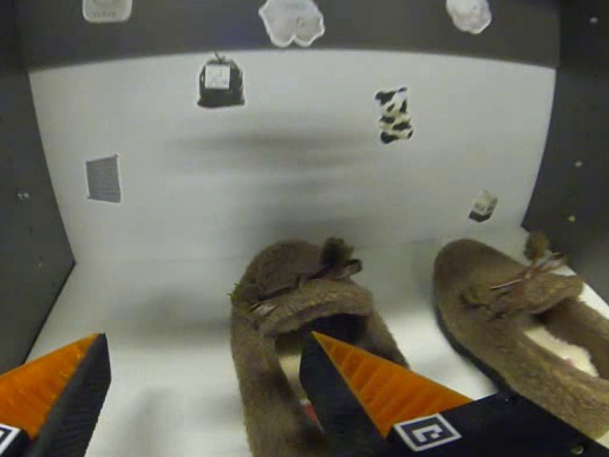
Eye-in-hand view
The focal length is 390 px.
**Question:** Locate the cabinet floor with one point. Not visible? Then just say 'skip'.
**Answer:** (168, 415)

